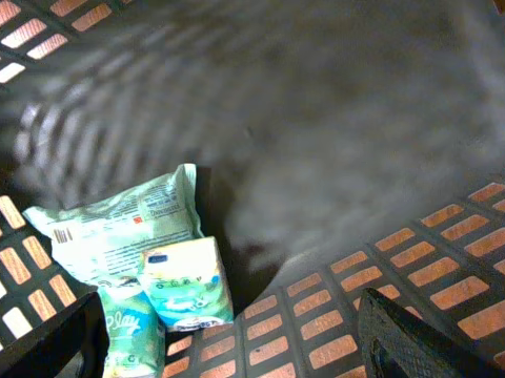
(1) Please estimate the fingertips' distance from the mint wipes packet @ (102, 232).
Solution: 166 millimeters
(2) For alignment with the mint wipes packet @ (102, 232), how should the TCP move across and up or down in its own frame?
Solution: left: 90 millimeters; down: 58 millimeters
